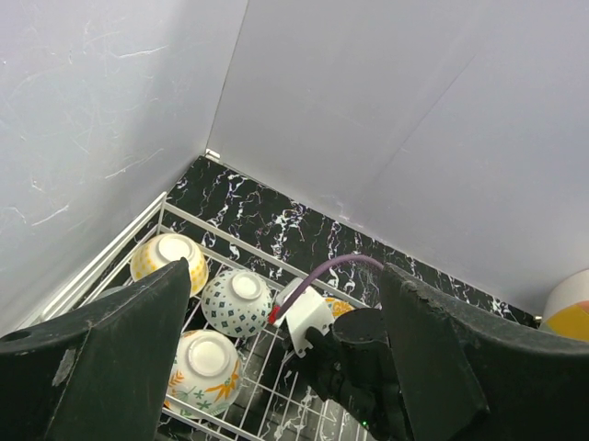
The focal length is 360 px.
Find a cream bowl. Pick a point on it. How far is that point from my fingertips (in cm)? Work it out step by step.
Where the fingertips would meet: at (283, 269), depth ≈ 14.9 cm
Cream bowl: at (207, 369), depth ≈ 44.6 cm
Ahead = object depth - fingertip depth = 44.6 - 14.9 = 29.7 cm
Right of the fingertips ≈ -9.8 cm
Down from the fingertips ≈ 16.3 cm
Distance = √(ahead² + right² + down²) = √(29.7² + (-9.8)² + 16.3²) = 35.3 cm
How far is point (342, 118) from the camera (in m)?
0.775
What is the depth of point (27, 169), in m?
0.374
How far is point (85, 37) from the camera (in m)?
0.358
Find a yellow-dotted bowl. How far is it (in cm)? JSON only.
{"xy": [167, 248], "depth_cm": 54.2}
